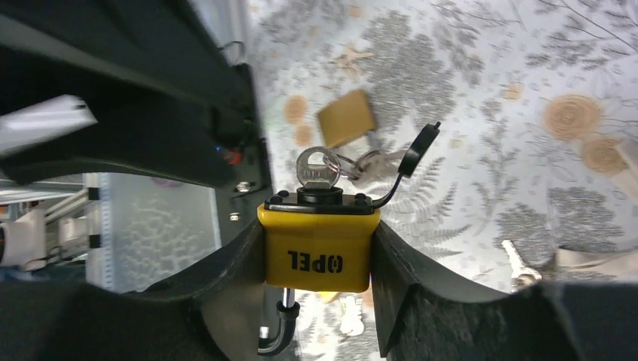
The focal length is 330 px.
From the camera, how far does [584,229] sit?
10.44 inches

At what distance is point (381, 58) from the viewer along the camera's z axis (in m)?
0.378

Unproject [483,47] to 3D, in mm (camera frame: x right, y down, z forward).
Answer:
(159, -135, 318)

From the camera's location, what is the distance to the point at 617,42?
26.3cm

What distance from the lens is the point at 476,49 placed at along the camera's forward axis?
32.1 cm

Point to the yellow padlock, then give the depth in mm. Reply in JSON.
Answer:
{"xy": [316, 260], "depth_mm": 125}

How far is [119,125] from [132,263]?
55.0 cm

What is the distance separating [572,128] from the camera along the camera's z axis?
0.902 ft

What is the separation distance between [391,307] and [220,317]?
0.158 feet

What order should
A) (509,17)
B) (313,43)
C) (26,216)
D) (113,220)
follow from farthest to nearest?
(26,216)
(113,220)
(313,43)
(509,17)

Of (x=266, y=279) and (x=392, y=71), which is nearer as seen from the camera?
(x=266, y=279)

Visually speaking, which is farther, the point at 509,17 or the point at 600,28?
the point at 509,17

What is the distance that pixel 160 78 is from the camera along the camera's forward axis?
0.111 metres

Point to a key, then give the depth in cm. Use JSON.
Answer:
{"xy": [314, 168], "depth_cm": 13.6}

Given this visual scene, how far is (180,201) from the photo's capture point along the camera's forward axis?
1.842ft

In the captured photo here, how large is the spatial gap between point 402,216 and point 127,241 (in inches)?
22.40

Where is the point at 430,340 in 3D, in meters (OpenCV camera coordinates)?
(0.021, 0.030, 0.062)

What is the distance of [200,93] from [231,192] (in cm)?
38.7

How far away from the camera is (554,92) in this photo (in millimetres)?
284
